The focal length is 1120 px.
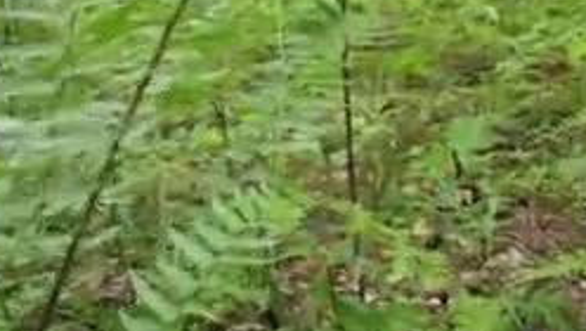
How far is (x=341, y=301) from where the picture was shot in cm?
154

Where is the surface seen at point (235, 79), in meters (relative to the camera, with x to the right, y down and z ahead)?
(-0.10, -0.15, 1.93)

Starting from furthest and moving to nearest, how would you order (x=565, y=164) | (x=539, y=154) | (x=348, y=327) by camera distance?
(x=539, y=154)
(x=565, y=164)
(x=348, y=327)

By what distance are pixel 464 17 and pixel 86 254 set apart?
2.92 ft

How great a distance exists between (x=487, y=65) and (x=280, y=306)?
0.96 metres

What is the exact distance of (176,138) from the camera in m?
1.96

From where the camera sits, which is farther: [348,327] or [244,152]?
[244,152]

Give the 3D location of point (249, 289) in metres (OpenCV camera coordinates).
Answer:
(-0.06, 0.17, 1.57)

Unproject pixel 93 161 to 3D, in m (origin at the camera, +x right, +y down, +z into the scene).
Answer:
(-0.28, 0.00, 1.56)

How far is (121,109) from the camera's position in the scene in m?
1.53

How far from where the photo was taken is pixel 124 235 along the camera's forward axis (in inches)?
66.7

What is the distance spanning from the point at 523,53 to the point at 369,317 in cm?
80

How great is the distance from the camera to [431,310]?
1657 millimetres

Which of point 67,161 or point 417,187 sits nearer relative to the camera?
point 67,161

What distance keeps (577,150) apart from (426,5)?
1.23ft

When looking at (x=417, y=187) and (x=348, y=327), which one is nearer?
(x=348, y=327)

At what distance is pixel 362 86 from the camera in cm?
215

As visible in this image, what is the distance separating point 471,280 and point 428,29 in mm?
459

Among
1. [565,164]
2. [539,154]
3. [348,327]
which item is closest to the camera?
[348,327]

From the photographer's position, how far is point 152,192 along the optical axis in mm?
1757

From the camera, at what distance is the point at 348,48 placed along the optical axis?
5.57ft

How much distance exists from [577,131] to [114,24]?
1.18 m

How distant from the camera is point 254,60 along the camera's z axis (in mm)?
2076
